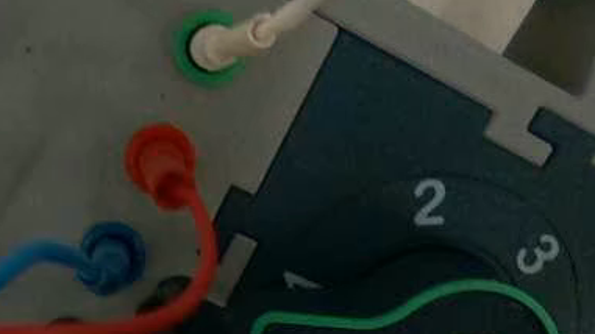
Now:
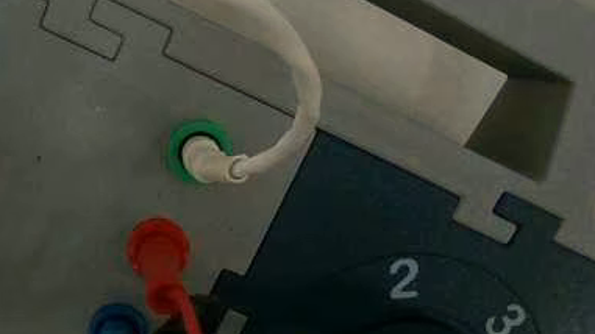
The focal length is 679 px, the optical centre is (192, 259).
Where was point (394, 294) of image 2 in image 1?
[418, 220]
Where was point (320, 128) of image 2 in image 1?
[342, 26]
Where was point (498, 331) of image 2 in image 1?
[530, 265]
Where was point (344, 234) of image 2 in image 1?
[365, 149]
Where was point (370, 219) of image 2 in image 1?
[395, 132]
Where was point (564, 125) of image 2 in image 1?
out of view
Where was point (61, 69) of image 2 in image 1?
out of view
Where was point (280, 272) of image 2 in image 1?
[294, 191]
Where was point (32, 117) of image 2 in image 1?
[21, 2]
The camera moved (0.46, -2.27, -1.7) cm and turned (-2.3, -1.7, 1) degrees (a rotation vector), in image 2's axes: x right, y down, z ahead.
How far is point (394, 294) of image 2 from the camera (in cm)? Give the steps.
In image 1: (418, 220)
Lens distortion: small
With the camera's turn undone = (418, 220) rotated by (2.3, 1.7, -1) degrees = (440, 188)
Parallax in y = 188 - 294 = -106 px
Pixels from centre = 188 - 259 = -71 px
Depth = (focal length × move down - pixels from centre × move ahead) / parallax = (679 × (-2.27) - (-71) × (-1.7)) / (-106) = (-1541.33 - 120.7) / (-106) = -1662.03 / (-106) = 15.7 cm
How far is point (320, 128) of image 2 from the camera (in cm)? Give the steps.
In image 1: (342, 26)
Lens distortion: small
With the camera's turn undone = (342, 26) rotated by (2.3, 1.7, -1) degrees = (361, -10)
Parallax in y = -10 - 128 = -138 px
Pixels from centre = -10 - 259 = -269 px
Depth = (focal length × move down - pixels from centre × move ahead) / parallax = (679 × (-2.27) - (-269) × (-1.7)) / (-138) = (-1541.33 - 457.3) / (-138) = -1998.63 / (-138) = 14.5 cm
